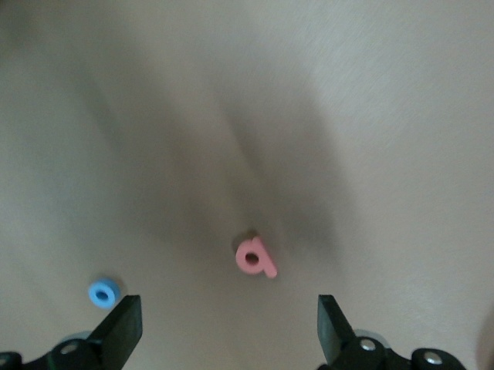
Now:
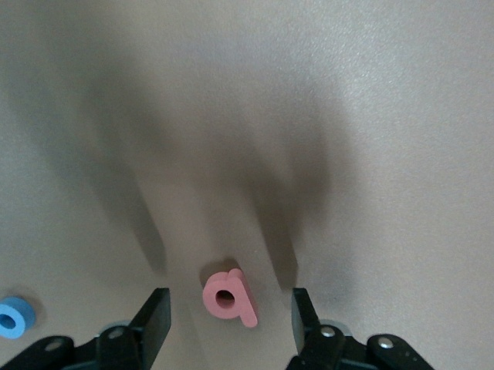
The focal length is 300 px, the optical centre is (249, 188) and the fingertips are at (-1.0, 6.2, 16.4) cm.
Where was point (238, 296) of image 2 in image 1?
[261, 256]
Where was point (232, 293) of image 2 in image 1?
[256, 254]
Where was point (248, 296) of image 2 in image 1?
[268, 255]
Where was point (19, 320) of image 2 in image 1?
[110, 293]
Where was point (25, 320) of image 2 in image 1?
[114, 292]
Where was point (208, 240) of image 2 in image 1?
[235, 218]
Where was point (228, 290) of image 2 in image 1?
[253, 252]
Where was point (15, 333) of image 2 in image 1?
[109, 304]
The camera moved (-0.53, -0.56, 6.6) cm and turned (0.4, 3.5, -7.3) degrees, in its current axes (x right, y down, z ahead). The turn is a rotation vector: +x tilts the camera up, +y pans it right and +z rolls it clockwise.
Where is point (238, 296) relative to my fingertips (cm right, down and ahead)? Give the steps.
Same point in image 1: (261, 256)
Lens distortion: small
Without the rotation = (261, 256) rotated by (-0.4, -3.5, 7.3) degrees = (234, 258)
Parallax in y = 258 − 296 = -38 px
Pixels from centre = 258 − 188 = 70 px
Depth = (focal length × move down − pixels from centre × move ahead) ÷ parallax = (300 × (-0.56) − 70 × 6.6) ÷ (-38) = (-168 − 462) ÷ (-38) = -630 ÷ (-38) = 16.6 cm
Right of the camera = (x − centre x) × depth ÷ focal length = (238 − 249) × 16.6 ÷ 300 = -0.6 cm
Down from the camera = (y − centre y) × depth ÷ focal length = (296 − 188) × 16.6 ÷ 300 = 6.0 cm
From the fingertips = (right, down, depth) − fingertips = (-0.6, 6.0, 16.6) − (-1.0, 6.2, 16.4) = (0.4, -0.2, 0.2) cm
Between the fingers? yes
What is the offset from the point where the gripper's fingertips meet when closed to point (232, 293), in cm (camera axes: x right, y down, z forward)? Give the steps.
Same point in image 1: (256, 254)
Lens distortion: small
Without the rotation = (256, 254) rotated by (-0.4, -3.5, 7.3) degrees = (229, 255)
Parallax in y = 255 − 293 = -38 px
Pixels from centre = 255 − 188 = 67 px
Depth = (focal length × move down − pixels from centre × move ahead) ÷ parallax = (300 × (-0.56) − 67 × 6.6) ÷ (-38) = (-168 − 442.2) ÷ (-38) = -610.2 ÷ (-38) = 16.1 cm
Right of the camera = (x − centre x) × depth ÷ focal length = (232 − 249) × 16.1 ÷ 300 = -0.9 cm
Down from the camera = (y − centre y) × depth ÷ focal length = (293 − 188) × 16.1 ÷ 300 = 5.6 cm
From the fingertips = (right, down, depth) − fingertips = (-0.9, 5.6, 16.1) − (-1.0, 6.2, 16.4) = (0.1, -0.6, -0.3) cm
Between the fingers? yes
